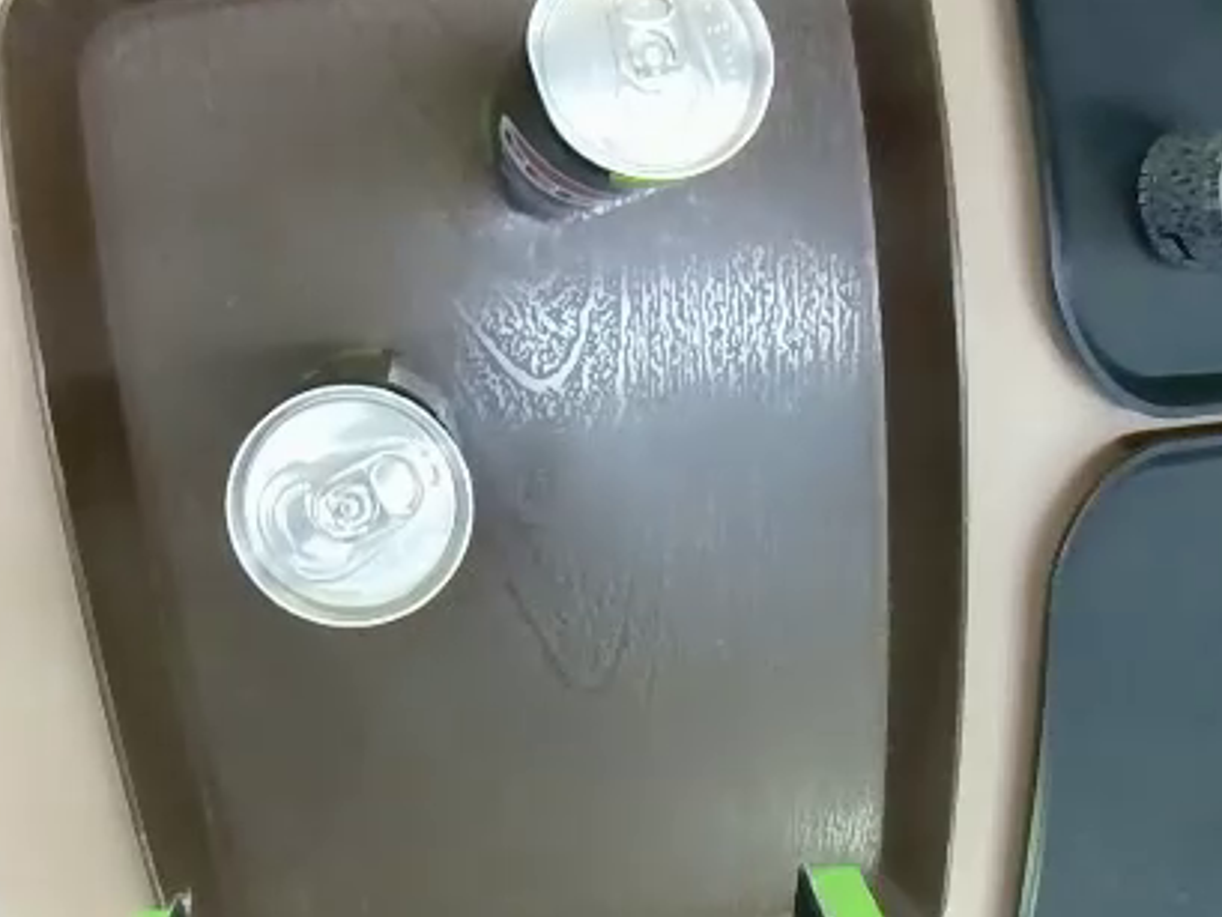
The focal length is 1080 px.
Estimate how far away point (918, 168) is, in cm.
30.4
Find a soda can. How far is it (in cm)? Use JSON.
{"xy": [348, 488], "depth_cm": 21.9}
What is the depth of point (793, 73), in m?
0.30
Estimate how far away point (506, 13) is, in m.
0.29
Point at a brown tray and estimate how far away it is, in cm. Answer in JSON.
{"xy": [667, 697], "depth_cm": 36.9}
